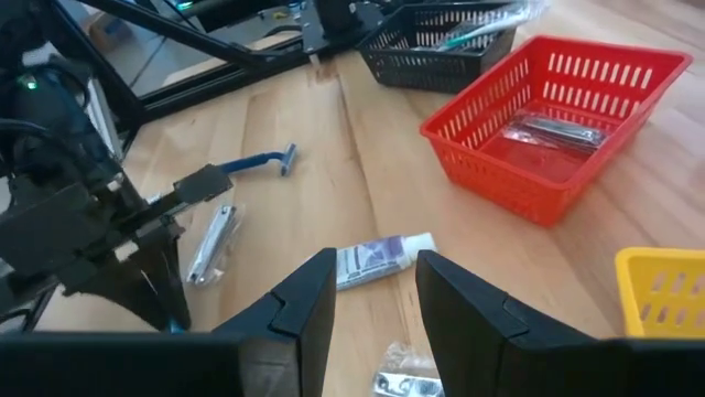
> Is the white-blue toothpaste tube near (372, 259) still farther away than 7 in along the line the tool tip is pointing? Write 1 for yes and 0 for no.
0
> To line the hand up with the yellow bin near (659, 271), how far left or right, and how far up or down? [inches] Answer in a sentence.
Lining up the fingers on the yellow bin near (659, 271) means moving them 5.1 in to the right and 1.2 in down.
> Determine the axial distance between the fingertips and the yellow bin near (659, 271). [inches] Answer in a sentence.
The fingertips would come level with the yellow bin near (659, 271) after a forward move of 1.7 in.
